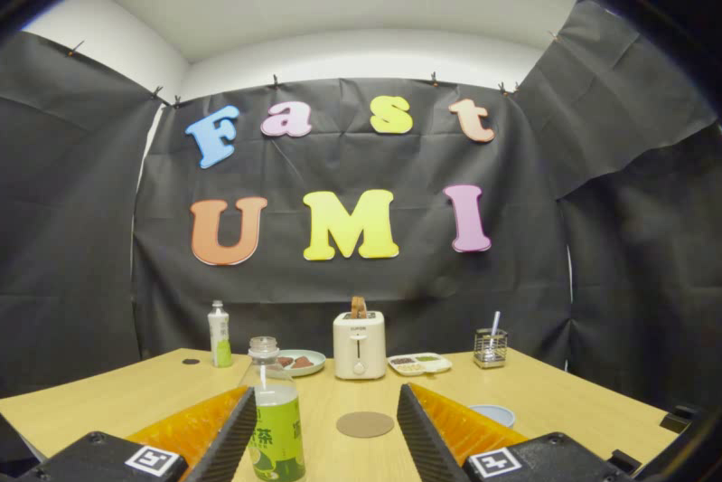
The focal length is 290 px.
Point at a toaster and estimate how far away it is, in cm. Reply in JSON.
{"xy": [359, 332], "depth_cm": 62.7}
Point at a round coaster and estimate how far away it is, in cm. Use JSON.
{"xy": [359, 424], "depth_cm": 39.8}
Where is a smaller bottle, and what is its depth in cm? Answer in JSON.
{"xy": [219, 318], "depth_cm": 72.5}
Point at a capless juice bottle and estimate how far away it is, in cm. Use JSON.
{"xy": [275, 445], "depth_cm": 21.9}
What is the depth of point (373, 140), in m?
1.040
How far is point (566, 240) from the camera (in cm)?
89.3
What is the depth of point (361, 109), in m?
1.059
